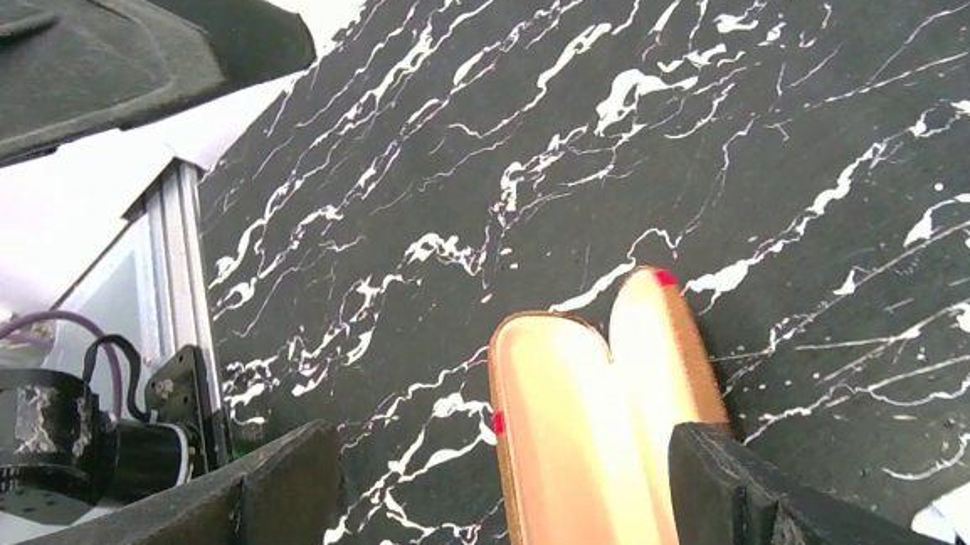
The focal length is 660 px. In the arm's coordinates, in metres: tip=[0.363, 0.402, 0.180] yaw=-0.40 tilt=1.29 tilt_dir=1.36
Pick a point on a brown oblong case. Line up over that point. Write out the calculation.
Brown oblong case: at (589, 409)
Spot straight below the gripper: (719, 508)
Error right in the image: about -0.053 m
Error up in the image: about 0.049 m
Image right, in the arm's axes = (cos(yaw), sin(yaw)) = (cos(-0.40), sin(-0.40)) = (0.921, -0.389)
Image up, in the arm's axes = (-sin(yaw), cos(yaw)) = (0.389, 0.921)
Move = error right * image right + error up * image up = -0.053 * (0.921, -0.389) + 0.049 * (0.389, 0.921) = (-0.030, 0.066) m
Goal = tip + move = (0.363, 0.402) + (-0.030, 0.066) = (0.333, 0.468) m
Length of the move = sqrt((-0.030)^2 + 0.066^2) = 0.072 m
Lined up to begin with (within 0.02 m)? 0.072 >= 0.02, so no
